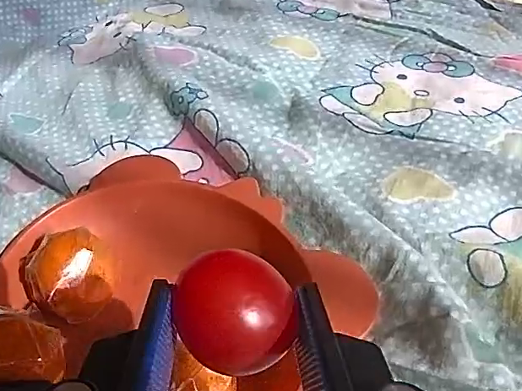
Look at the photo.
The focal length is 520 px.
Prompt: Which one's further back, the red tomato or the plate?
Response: plate

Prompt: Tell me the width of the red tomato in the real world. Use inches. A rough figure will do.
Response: 1

